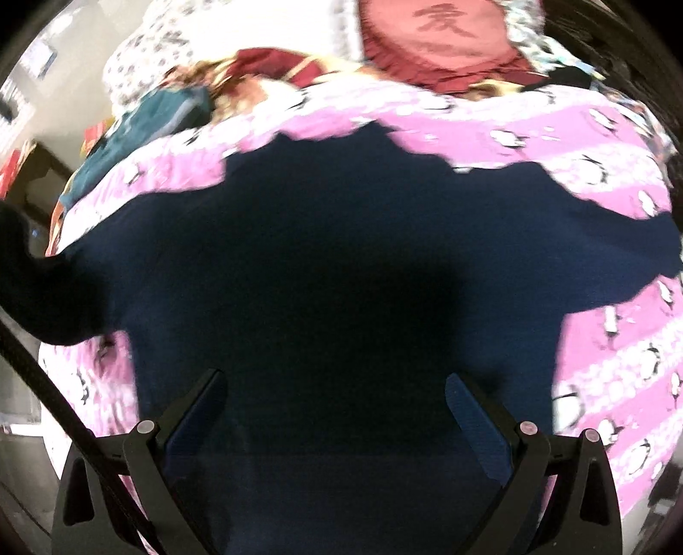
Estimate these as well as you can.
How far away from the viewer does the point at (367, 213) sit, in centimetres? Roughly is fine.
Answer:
That's 19 cm.
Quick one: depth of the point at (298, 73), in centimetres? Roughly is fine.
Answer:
The camera is 37 cm from the point at (298, 73).
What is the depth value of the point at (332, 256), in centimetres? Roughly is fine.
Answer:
Depth: 18 cm.
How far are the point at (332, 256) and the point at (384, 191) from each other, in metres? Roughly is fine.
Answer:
Roughly 0.07 m.
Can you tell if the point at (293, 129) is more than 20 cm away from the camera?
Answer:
Yes
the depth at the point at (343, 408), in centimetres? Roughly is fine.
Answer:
Somewhere near 16 cm.
